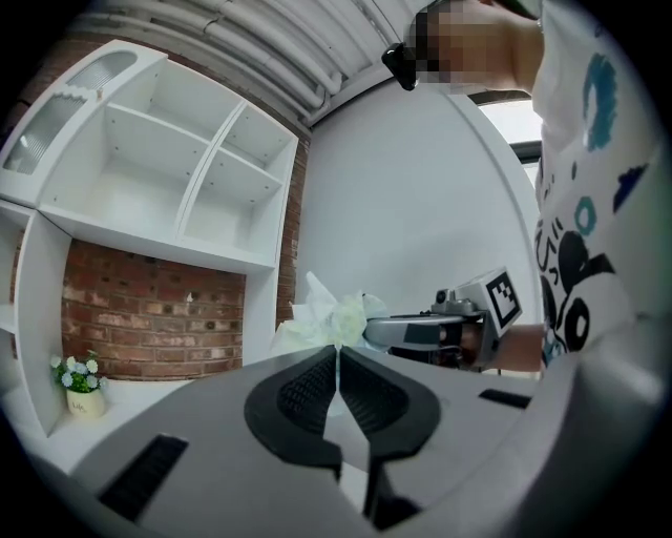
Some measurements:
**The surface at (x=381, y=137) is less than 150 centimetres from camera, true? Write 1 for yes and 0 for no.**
1

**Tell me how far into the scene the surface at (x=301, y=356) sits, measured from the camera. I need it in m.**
0.086 metres.

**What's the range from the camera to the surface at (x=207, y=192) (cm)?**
51.9 centimetres.

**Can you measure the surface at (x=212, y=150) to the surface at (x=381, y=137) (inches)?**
33.1 inches.

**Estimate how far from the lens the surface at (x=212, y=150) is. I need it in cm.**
33.9 centimetres.

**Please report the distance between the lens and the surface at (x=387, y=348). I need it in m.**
0.152 metres.

